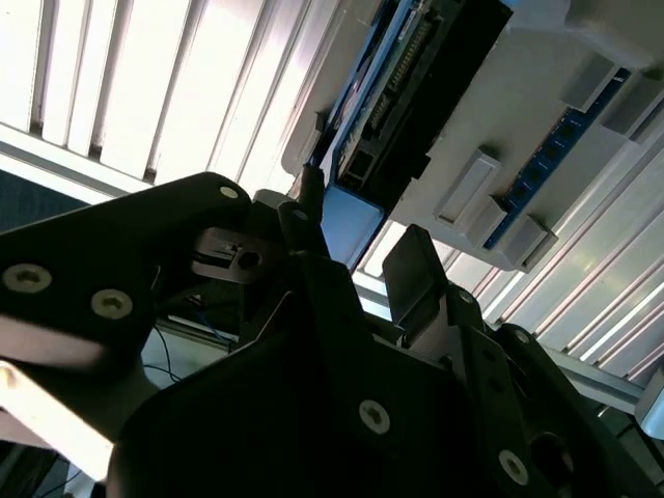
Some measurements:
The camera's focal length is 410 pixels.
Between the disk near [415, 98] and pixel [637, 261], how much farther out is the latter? about 21.1cm
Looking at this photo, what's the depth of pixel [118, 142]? about 28.6cm
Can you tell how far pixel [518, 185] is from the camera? about 28.3cm
